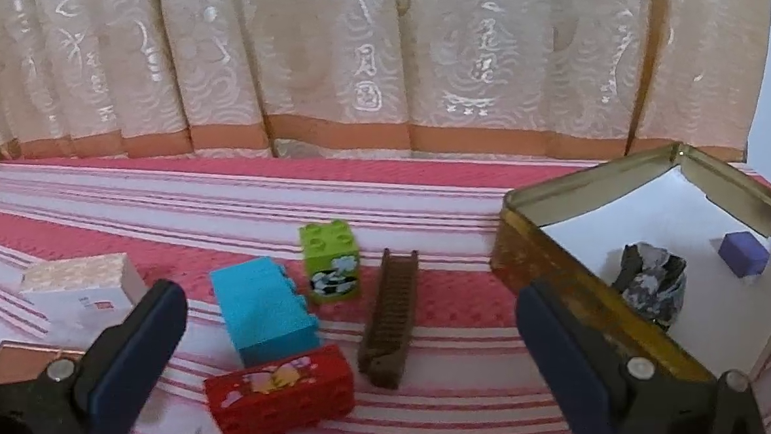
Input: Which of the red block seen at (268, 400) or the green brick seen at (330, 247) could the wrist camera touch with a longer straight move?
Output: The green brick.
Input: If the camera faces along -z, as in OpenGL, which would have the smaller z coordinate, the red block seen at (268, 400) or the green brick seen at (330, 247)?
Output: The green brick.
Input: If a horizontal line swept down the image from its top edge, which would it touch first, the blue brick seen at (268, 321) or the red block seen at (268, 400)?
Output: The blue brick.
